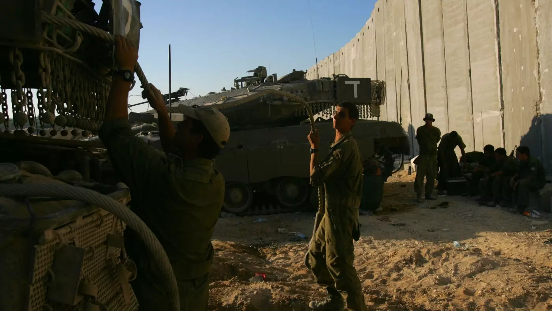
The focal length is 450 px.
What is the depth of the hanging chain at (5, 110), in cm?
224.2
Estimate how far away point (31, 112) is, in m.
2.332
